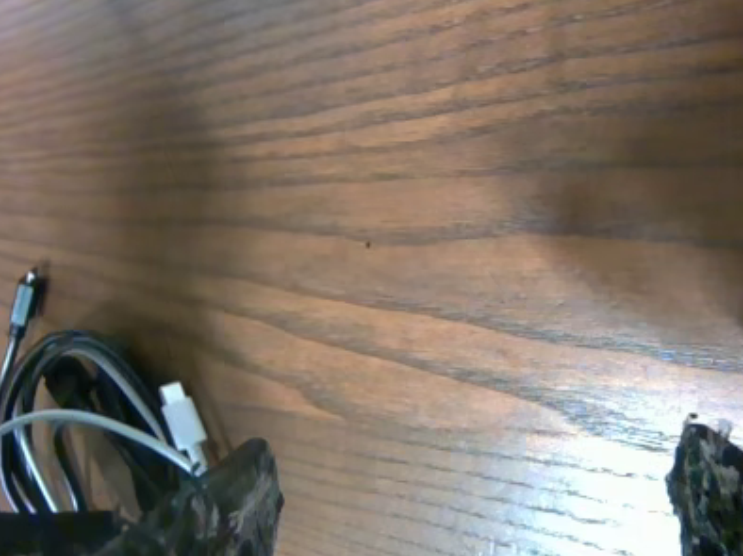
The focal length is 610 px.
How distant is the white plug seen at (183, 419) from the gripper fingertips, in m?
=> 0.152 m
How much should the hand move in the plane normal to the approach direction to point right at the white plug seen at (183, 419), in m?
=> 0.097 m left / 0.063 m down
